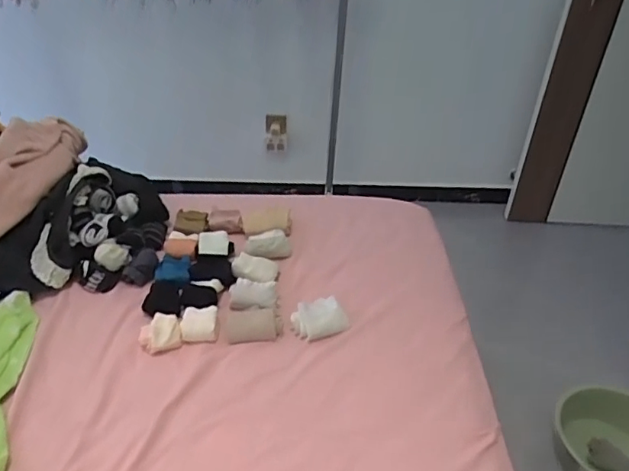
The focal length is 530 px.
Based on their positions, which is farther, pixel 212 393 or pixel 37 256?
pixel 37 256

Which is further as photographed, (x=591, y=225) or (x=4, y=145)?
(x=591, y=225)

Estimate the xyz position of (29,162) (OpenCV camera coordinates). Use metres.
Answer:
(-0.626, -0.160, 1.125)

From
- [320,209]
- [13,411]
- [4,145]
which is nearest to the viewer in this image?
[13,411]

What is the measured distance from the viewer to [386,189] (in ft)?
7.958

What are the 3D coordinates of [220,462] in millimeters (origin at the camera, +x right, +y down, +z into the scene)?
(-145, 353, 812)

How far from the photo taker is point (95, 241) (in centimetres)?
109.3

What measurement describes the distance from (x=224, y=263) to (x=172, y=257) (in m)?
0.130

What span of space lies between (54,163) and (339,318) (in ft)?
2.436

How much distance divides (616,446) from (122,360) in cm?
126.2

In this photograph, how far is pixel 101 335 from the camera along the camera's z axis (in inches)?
39.72

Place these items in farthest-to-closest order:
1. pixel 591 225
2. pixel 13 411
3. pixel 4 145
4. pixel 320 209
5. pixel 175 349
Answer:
pixel 591 225
pixel 320 209
pixel 4 145
pixel 175 349
pixel 13 411

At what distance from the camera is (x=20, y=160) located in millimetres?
1097

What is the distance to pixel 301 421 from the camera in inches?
34.71

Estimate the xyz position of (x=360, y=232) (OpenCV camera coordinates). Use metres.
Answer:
(0.108, -0.008, 1.249)

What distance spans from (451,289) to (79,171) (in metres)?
0.868

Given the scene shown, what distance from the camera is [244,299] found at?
1053 mm

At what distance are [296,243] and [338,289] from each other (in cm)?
16.7

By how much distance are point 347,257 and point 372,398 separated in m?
0.353

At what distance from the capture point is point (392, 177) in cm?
241.5

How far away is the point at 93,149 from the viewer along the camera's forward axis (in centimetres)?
257.6

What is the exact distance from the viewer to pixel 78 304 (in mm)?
1062

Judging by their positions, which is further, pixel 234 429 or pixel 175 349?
pixel 175 349
